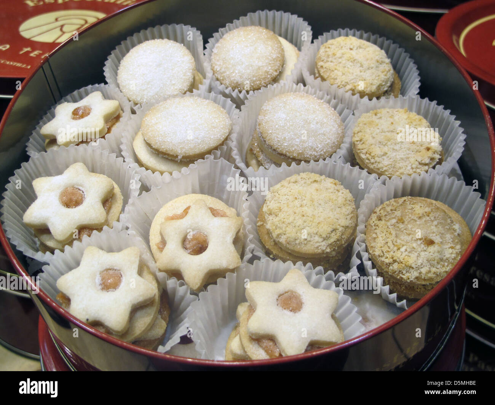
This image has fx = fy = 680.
please estimate depth for the pleated paper liner at 232,294
Roughly is fine. Reply in plain English. Answer: The depth is 13 in.
What is the direct line distance between the shortbread cookie at 288,318 and the star-shaped cookie at 101,298? Roughly is fine. Reply in plain English. Answer: I'd say 3 in.
In this picture, how far from the camera is the crumb-topped round cookie at 415,243? Roughly is fine. Reply in plain English. Answer: Roughly 12 in.
What distance is the shortbread cookie at 288,318 from the camera at? Roughly is fine. Reply in plain English. Answer: I'd say 11 in.
What's the distance to the star-shaped cookie at 101,298 from the camera position? Roughly is fine. Reply in plain English. Answer: 11 in or so.
